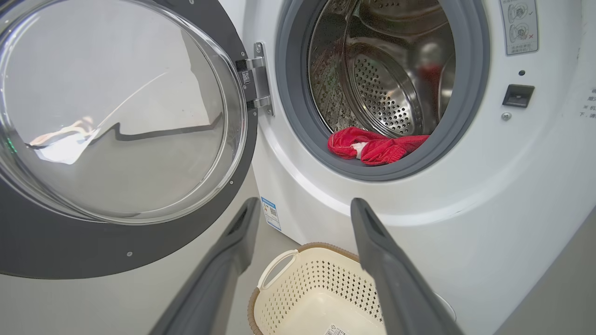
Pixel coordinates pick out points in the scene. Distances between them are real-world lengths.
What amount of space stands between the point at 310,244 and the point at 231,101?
1.114 feet

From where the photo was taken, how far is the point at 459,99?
26.1cm

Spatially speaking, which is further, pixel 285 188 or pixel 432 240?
pixel 285 188

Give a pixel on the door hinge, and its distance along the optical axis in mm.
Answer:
(256, 79), 464 mm

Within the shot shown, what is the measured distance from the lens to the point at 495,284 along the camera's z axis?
31.7cm

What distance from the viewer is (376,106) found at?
730 millimetres

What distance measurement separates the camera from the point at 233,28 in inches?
15.86

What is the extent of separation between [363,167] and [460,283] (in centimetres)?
24.3

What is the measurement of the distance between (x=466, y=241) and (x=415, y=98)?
0.458m

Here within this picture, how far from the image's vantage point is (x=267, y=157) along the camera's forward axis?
573 mm

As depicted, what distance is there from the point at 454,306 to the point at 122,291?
789 millimetres

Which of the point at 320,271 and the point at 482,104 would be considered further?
the point at 320,271

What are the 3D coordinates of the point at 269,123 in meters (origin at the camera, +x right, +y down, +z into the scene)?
(-0.063, -0.144, 0.528)

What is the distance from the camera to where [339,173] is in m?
0.449

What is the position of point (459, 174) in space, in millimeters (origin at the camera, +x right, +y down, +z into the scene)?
(218, -15, 301)

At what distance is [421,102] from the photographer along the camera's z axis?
0.624 meters

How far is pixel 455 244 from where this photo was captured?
1.089ft

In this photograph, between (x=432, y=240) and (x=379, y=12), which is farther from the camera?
(x=379, y=12)

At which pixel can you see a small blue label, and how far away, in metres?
(269, 213), 0.712 metres
